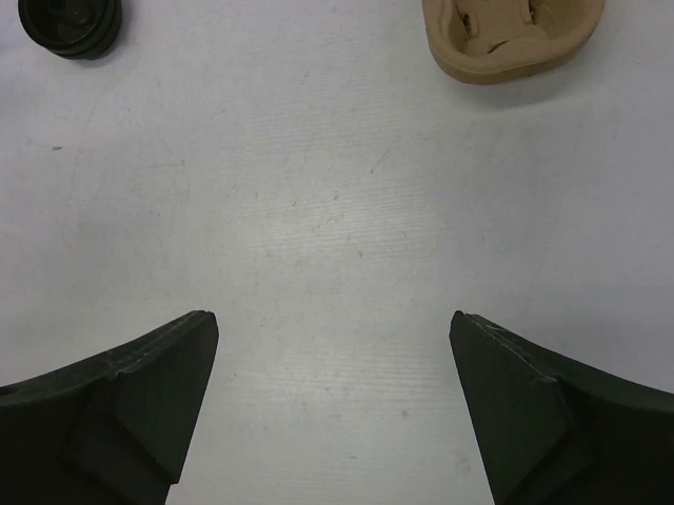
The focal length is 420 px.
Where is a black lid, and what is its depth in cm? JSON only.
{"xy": [76, 28], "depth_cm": 39.1}
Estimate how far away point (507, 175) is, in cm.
31.1
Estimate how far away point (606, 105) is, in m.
0.296
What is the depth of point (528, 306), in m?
0.306
